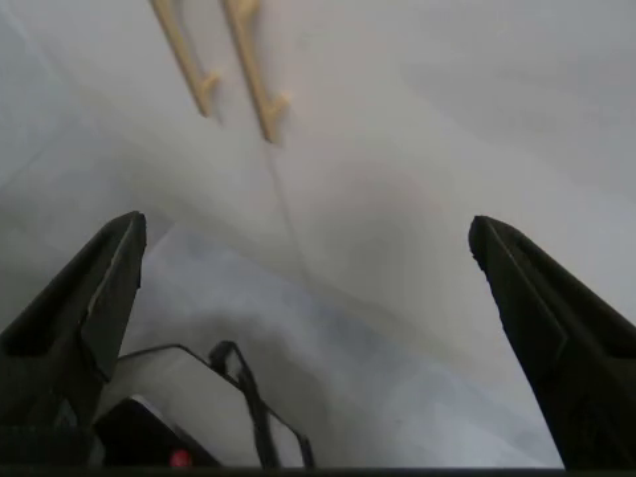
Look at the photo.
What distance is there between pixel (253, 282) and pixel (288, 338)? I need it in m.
0.146 m
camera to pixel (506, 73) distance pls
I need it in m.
0.206 m
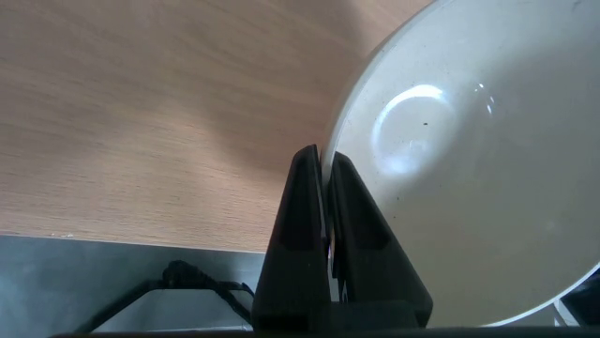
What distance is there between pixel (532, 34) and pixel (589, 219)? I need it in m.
0.090 m
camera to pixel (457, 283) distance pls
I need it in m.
0.148 m
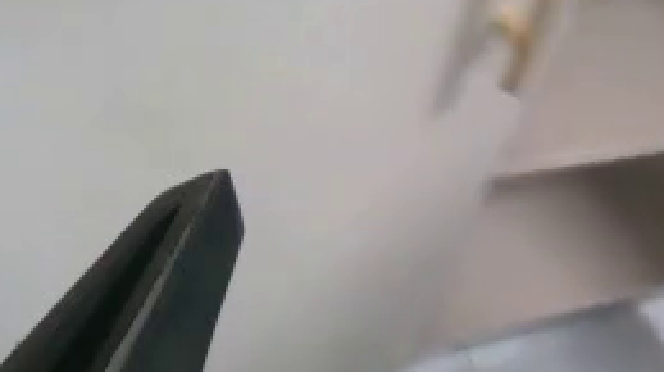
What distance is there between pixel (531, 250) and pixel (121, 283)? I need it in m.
0.810 m
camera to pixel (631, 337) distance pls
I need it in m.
0.985 m
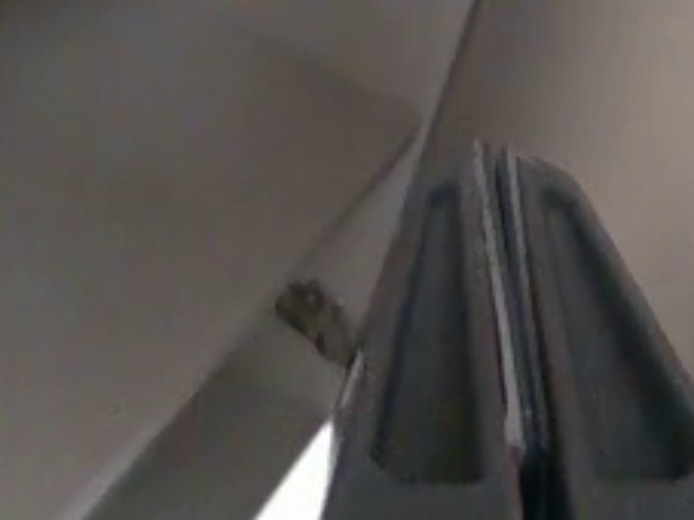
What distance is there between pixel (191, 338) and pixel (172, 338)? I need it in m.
0.007 m
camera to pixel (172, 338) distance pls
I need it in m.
0.398 m
